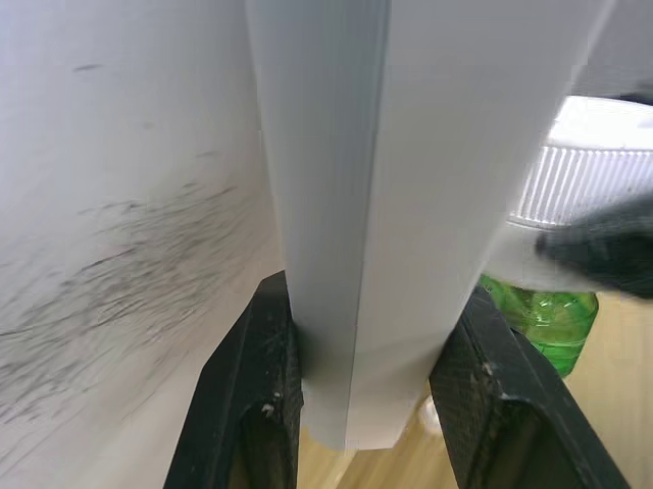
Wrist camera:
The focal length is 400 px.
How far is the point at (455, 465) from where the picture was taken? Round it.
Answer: 7 centimetres.
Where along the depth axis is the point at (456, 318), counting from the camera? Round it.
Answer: 6 centimetres.
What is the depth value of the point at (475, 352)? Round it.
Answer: 6 centimetres.
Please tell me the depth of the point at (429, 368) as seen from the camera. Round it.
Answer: 7 centimetres.
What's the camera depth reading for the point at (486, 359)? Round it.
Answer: 6 centimetres.
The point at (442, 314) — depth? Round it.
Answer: 6 centimetres.
